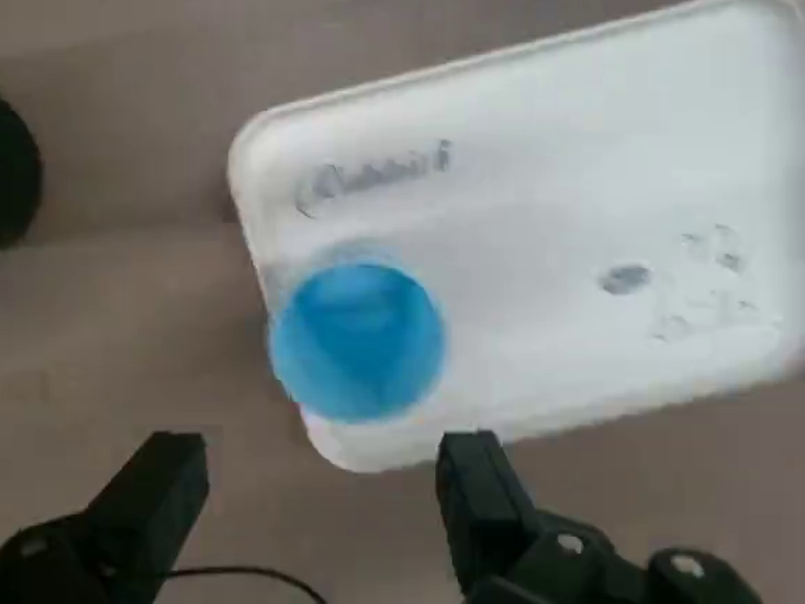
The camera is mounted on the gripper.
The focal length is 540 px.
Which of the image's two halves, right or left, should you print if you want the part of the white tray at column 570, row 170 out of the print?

Left

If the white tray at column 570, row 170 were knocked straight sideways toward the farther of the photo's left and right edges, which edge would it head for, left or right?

Left

